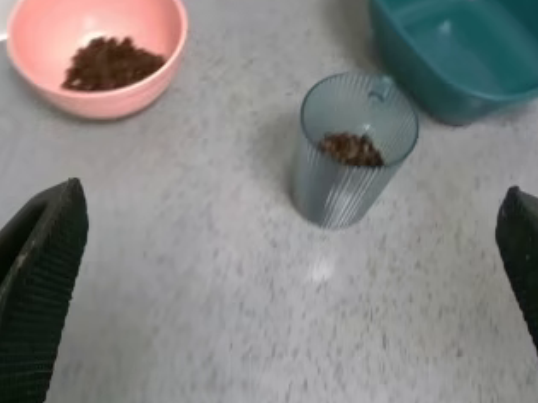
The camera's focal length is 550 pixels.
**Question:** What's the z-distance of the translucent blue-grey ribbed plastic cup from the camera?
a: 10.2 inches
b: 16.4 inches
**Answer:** b

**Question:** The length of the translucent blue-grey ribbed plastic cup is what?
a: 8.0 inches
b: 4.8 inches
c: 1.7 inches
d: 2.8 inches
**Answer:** b

